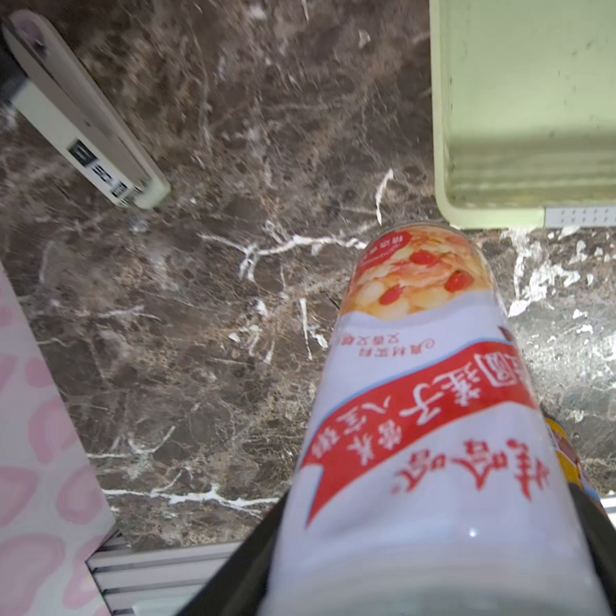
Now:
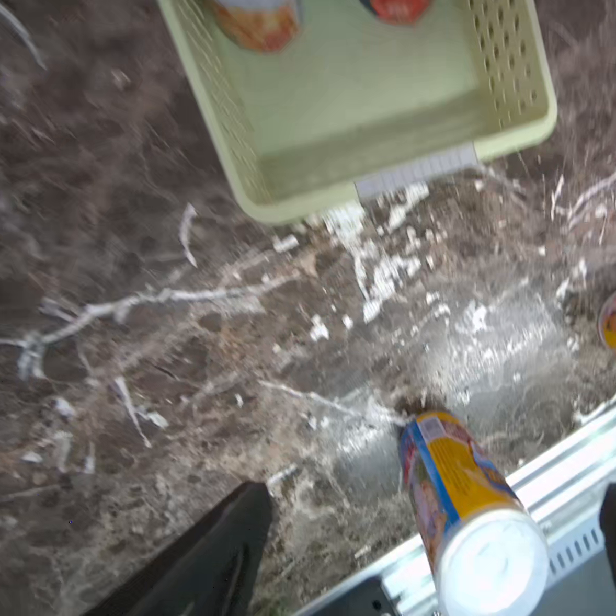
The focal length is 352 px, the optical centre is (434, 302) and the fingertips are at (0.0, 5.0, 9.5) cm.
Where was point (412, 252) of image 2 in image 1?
[575, 265]
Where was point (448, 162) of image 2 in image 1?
out of view
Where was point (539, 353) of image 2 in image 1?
out of view
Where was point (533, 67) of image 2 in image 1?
out of view
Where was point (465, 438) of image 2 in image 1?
[568, 451]
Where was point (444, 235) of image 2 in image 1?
[613, 257]
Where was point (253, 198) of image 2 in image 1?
[449, 195]
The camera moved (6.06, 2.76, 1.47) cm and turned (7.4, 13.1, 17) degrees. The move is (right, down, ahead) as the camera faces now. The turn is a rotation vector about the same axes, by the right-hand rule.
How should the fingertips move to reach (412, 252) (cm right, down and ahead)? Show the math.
Same point in image 1: (575, 265)
Lens distortion: small
Without the rotation = (575, 265) rotated by (-7.4, -13.1, -17) degrees = (479, 285)
Parallax in x = 479 - 412 = 67 px
Pixels from centre = 479 - 434 = 45 px
Depth = (focal length * move right - pixels from centre * move ahead) / parallax = (352 * 6.06 - 45 * 1.47) / 67 = (2133.12 - 66.15) / 67 = 2066.97 / 67 = 30.9 cm
Right of the camera: about -1.9 cm
Down from the camera: about -4.0 cm
From the fingertips = (right, down, depth) - fingertips = (-1.9, -4.0, 30.9) - (0.0, 5.0, 9.5) = (-1.9, -9.0, 21.4) cm
Is that point where the fingertips would close? no
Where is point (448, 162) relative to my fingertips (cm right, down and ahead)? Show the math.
Same point in image 1: out of view, so can't triangulate
Estimated depth: about 22.0 cm
Right of the camera: about 0.9 cm
Down from the camera: about -8.2 cm
From the fingertips = (right, down, depth) - fingertips = (0.9, -8.2, 22.0) - (0.0, 5.0, 9.5) = (0.9, -13.2, 12.5) cm
Is that point where the fingertips would close? no
